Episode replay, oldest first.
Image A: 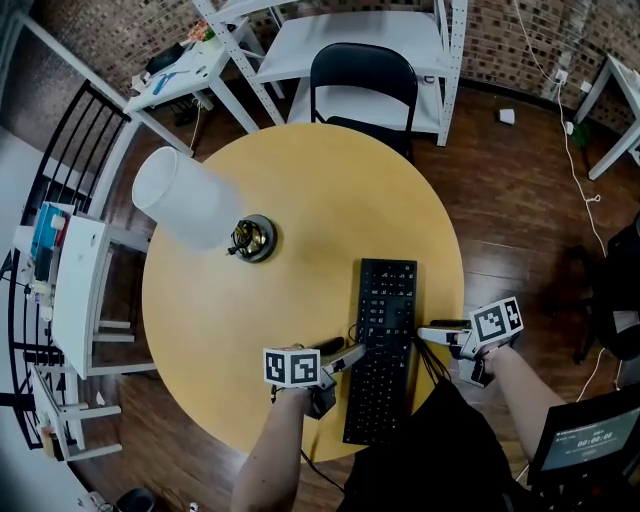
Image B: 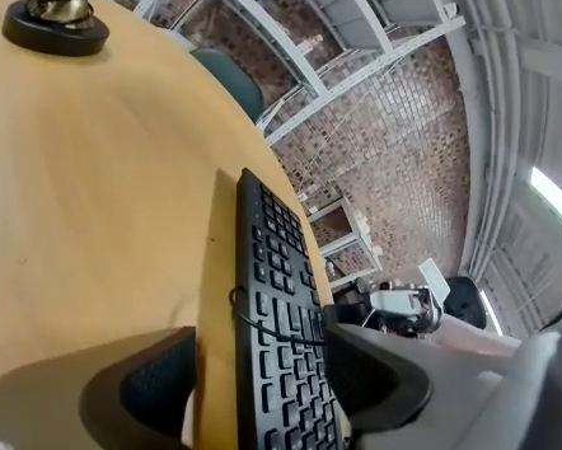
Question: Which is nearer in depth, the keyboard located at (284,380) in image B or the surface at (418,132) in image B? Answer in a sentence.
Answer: The keyboard located at (284,380) in image B is nearer.

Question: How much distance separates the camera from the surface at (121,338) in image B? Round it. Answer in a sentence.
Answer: That's 0.07 meters.

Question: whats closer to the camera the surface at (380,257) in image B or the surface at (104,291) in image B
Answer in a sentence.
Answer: The surface at (104,291) in image B is nearer the lens.

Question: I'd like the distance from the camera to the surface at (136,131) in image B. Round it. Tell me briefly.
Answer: Looks like 0.14 meters.

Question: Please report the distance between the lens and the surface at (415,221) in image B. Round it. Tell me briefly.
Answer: Close to 2.40 meters.

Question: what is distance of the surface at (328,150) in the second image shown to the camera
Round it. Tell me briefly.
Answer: Somewhere near 1.72 meters.

